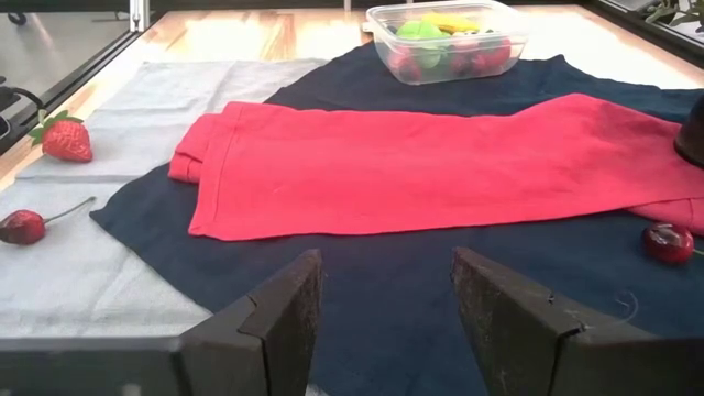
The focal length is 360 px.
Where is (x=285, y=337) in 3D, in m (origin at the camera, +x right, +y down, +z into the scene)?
(-0.014, 0.028, 0.074)

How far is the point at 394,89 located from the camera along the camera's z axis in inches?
14.69

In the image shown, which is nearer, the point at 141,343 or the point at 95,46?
the point at 141,343

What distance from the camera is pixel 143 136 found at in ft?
1.028

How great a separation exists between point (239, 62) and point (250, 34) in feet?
0.359

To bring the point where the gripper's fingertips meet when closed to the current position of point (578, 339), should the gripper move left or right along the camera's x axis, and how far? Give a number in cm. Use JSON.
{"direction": "right", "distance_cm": 2.6}

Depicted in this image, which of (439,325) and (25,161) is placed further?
(25,161)

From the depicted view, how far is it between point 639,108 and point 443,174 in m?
0.240

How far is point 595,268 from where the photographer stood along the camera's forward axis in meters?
0.203

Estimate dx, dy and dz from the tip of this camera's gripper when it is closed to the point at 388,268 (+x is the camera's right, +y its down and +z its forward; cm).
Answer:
(1.0, 2.0, 9.4)

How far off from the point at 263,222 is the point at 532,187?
0.602 ft

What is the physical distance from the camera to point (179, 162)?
0.850 ft

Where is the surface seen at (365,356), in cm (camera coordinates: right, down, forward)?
(0.6, 7.2, 16.4)

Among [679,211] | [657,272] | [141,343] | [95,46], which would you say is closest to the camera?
[141,343]

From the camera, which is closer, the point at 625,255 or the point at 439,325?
the point at 439,325

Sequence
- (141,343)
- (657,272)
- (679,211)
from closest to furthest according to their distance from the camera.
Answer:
(141,343) → (657,272) → (679,211)

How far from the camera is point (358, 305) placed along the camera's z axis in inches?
7.29

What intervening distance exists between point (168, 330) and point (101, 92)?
32.7cm

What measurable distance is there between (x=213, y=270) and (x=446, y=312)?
12.9 cm

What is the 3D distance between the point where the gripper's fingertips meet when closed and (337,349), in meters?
0.079

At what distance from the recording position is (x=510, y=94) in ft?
1.198

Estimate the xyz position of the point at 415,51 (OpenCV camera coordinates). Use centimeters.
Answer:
(6.1, -14.8, 35.2)

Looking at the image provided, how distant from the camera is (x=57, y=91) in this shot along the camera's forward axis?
381 mm

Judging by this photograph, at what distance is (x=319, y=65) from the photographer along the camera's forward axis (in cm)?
42.3

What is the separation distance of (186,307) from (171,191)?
0.325 feet

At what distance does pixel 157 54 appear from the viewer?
463mm

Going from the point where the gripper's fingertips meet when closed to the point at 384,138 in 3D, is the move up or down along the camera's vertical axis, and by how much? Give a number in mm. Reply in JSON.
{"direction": "up", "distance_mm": 71}
